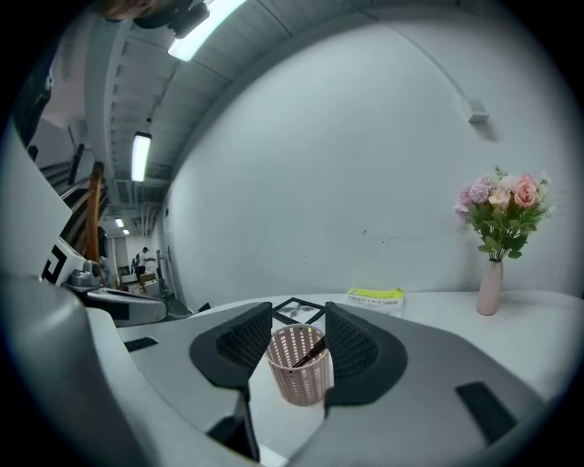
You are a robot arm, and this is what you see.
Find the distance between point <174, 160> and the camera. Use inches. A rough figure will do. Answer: ~73 inches
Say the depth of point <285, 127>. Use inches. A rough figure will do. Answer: ~23 inches
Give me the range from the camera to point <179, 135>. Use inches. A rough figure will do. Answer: ~55 inches
